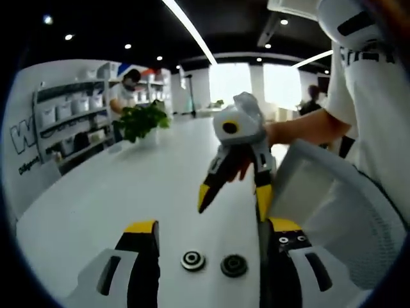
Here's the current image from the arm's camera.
Depth-wise, point (103, 112) exceeds point (181, 125) by 547 mm.
The distance between the camera and point (275, 238) comes out to 69 mm.
Depth-wise, of point (252, 177) and point (223, 142), the nearer is point (223, 142).
The range from the camera to point (235, 137) is 218 mm.
The range from the camera to point (320, 187) is 169 mm.
